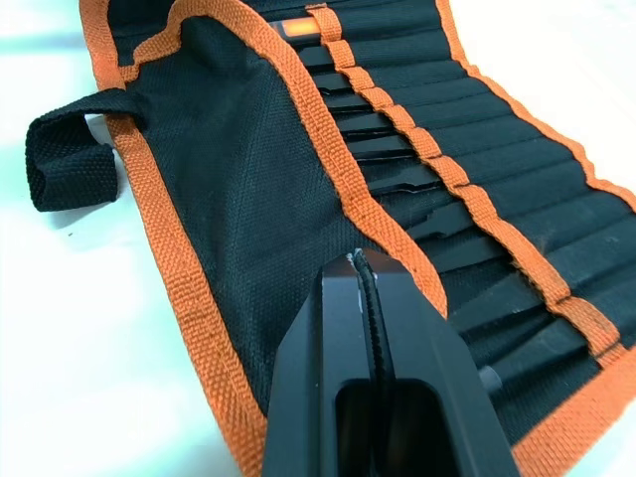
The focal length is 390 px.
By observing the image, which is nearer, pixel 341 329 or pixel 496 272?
pixel 341 329

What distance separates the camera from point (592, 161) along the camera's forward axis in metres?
0.163

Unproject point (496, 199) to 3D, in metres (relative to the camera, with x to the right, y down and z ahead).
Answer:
(0.062, -0.012, 0.135)

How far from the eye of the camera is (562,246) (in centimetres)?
12.5

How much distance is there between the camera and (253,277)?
0.335 ft

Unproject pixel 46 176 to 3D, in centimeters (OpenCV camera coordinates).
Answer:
(-7.5, -1.6, 10.9)

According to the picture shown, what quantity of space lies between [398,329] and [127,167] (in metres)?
0.105

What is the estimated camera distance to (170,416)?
9.2 cm

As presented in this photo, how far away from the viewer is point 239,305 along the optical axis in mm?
98

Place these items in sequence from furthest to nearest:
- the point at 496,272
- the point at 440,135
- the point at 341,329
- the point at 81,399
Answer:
the point at 440,135, the point at 496,272, the point at 81,399, the point at 341,329

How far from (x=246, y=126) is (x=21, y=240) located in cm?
7.4

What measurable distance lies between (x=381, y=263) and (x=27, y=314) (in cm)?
9.2

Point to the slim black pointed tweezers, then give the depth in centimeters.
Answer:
[397,181], 13.3 centimeters

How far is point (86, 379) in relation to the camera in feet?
0.312

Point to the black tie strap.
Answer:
(68, 165)

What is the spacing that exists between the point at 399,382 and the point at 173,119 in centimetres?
12.0

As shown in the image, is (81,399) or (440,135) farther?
(440,135)

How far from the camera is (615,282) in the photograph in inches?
4.69

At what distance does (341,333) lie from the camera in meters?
0.064
